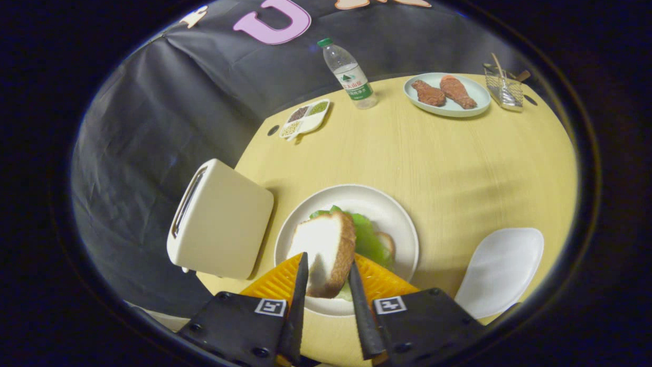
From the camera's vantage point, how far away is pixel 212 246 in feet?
0.702

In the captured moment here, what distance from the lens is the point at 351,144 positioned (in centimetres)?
34.2

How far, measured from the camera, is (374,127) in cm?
33.8

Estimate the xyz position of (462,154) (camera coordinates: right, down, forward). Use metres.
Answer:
(0.215, -0.054, 0.208)

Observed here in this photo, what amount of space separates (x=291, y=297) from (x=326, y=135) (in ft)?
1.269

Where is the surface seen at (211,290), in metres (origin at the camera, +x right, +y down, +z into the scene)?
(-0.314, 0.325, 0.298)

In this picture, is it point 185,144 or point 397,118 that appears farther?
point 185,144

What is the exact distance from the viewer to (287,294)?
0.078 m

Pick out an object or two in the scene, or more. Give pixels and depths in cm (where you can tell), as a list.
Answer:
- bottle [349,77]: 30.8 cm
- bottom bread [386,241]: 18.4 cm
- tray [501,269]
- toaster [219,222]: 23.1 cm
- bread slice [325,253]: 12.4 cm
- counter [435,160]: 23.0 cm

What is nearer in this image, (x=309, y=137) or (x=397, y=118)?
(x=397, y=118)

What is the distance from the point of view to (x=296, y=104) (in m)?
0.698

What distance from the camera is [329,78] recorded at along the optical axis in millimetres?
559

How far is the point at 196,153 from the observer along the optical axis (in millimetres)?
618

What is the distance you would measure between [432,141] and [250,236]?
1.224 ft

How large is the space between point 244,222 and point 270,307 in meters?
0.242

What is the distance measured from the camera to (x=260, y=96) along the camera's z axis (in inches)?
26.35

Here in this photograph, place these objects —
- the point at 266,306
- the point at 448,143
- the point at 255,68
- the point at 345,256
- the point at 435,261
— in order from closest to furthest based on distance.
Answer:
the point at 266,306, the point at 345,256, the point at 435,261, the point at 448,143, the point at 255,68

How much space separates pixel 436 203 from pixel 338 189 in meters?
0.147
